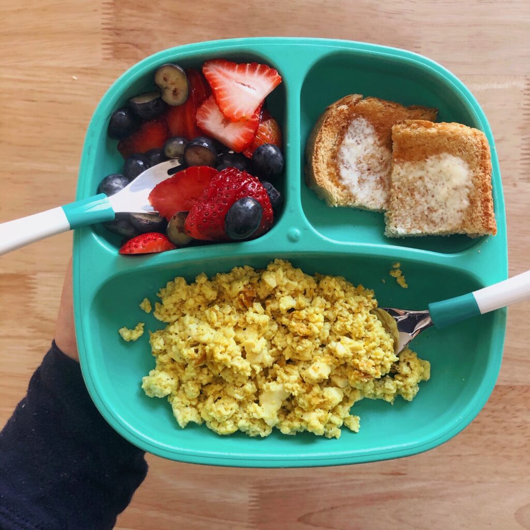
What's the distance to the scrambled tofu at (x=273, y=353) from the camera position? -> about 30.6cm
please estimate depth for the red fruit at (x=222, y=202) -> about 28.6cm
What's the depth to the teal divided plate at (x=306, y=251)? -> about 30.0cm
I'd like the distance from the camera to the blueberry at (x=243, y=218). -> about 27.9cm
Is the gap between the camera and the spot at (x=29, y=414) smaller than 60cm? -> yes
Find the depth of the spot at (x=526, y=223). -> about 33.3cm
